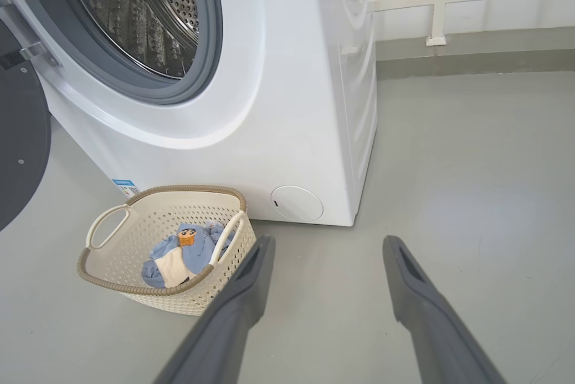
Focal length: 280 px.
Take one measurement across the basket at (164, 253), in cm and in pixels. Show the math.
Real size ~ 22.6 cm
Endpoints: (145, 303), (192, 185)
Apparent size = sqrt((192 - 145)**2 + (303 - 185)**2) = 127 px
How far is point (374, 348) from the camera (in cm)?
39.7
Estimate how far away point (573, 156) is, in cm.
58.8
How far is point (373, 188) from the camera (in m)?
0.627
